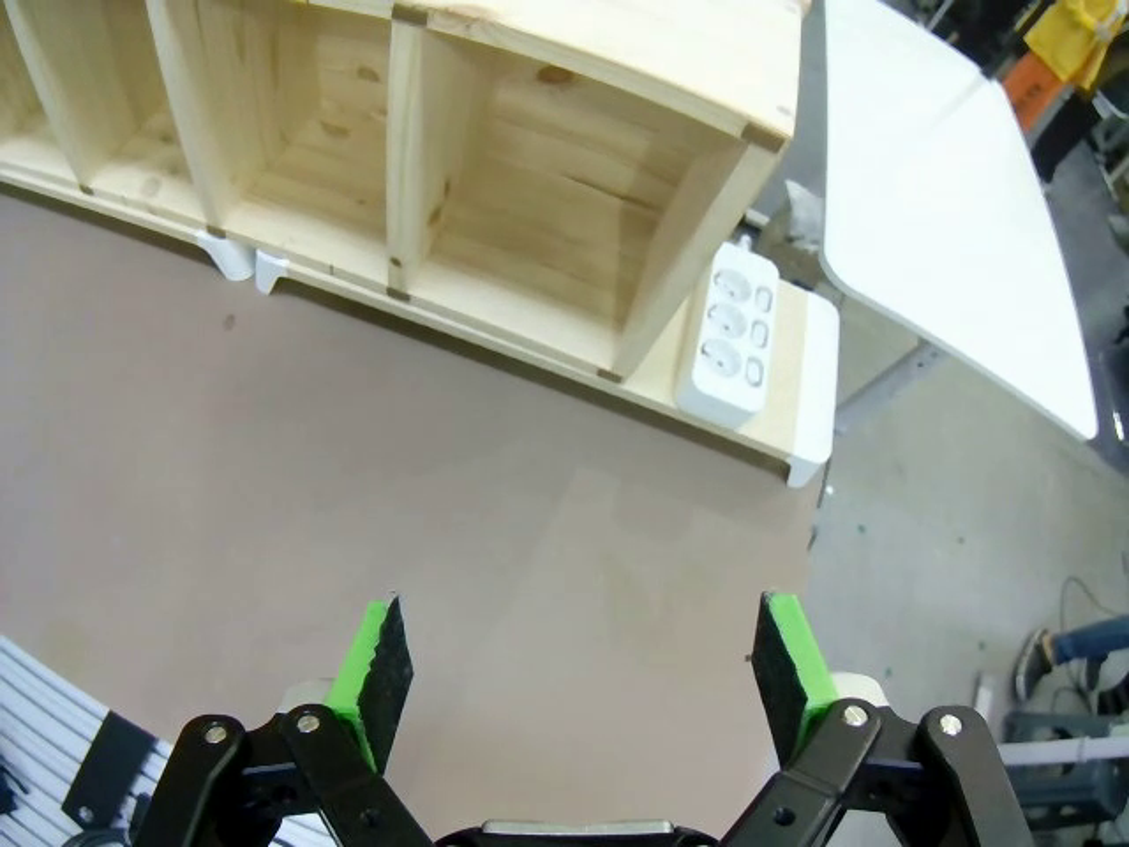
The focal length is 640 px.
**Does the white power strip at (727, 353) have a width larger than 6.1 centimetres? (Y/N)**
Y.

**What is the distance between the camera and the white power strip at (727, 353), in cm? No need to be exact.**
I'd say 53 centimetres.

